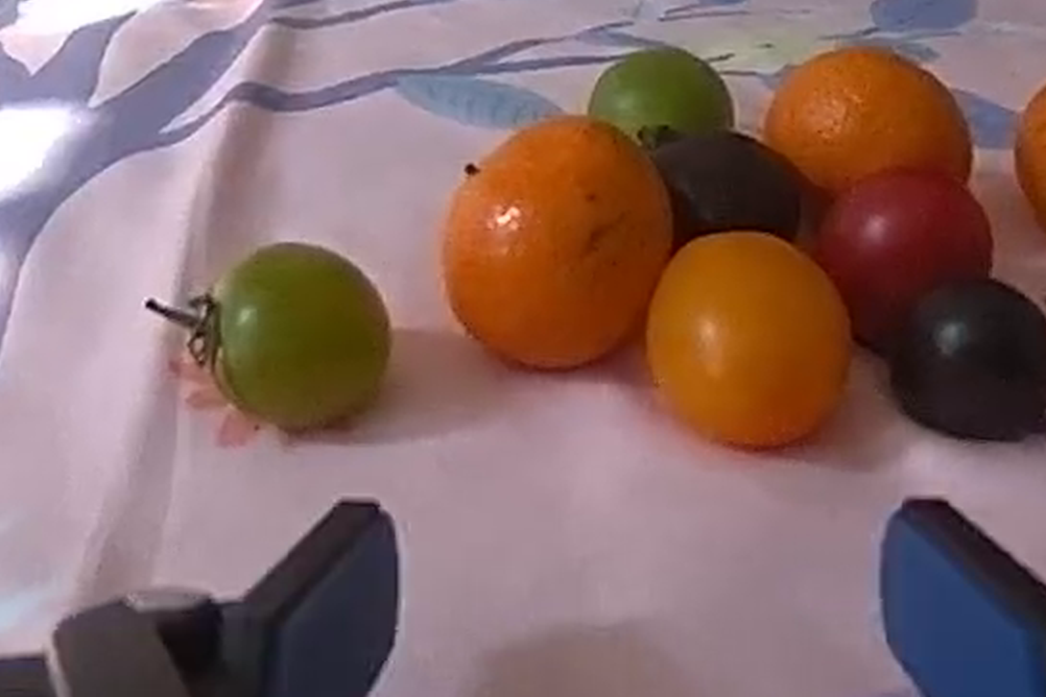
**In photo terms, if a rope tied to the green tomato @ (298,331) is pulled rightwards, does the green tomato @ (298,331) move away from the centre or toward the centre?**
toward the centre

**Suppose the image is mirrored so that its top and bottom trade places. Is the green tomato @ (298,331) then on the left or right side?**
left

